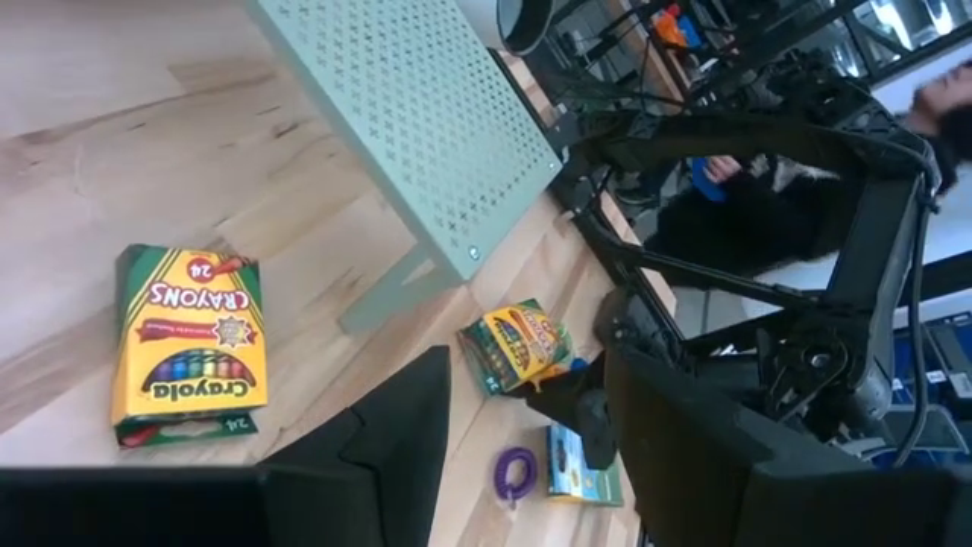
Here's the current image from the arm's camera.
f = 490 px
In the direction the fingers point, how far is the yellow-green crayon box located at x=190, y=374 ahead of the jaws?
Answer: 138 millimetres ahead.
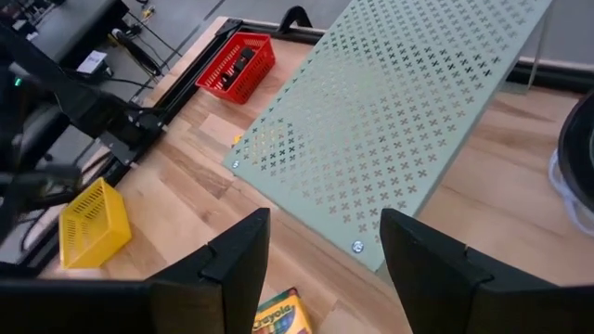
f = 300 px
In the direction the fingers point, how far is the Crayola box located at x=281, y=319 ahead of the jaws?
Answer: 163 millimetres ahead.
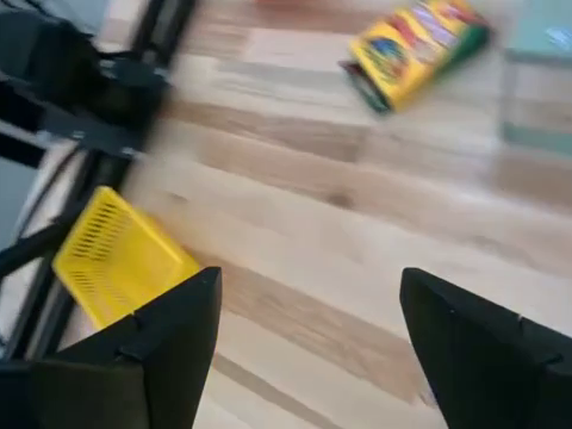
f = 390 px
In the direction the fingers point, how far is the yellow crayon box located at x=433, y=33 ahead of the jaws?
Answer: 272 millimetres ahead.
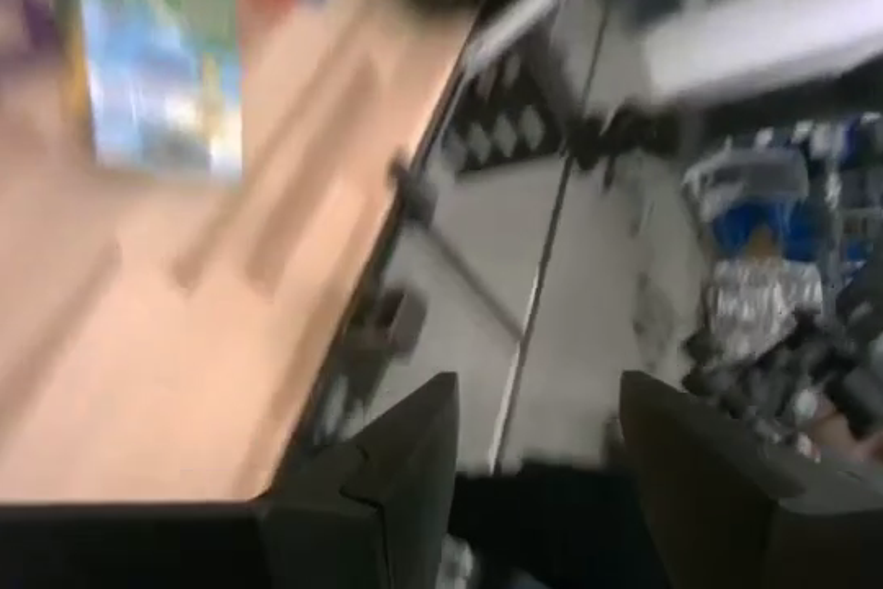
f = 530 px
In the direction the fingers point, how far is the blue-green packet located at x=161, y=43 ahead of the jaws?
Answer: 183 millimetres ahead.
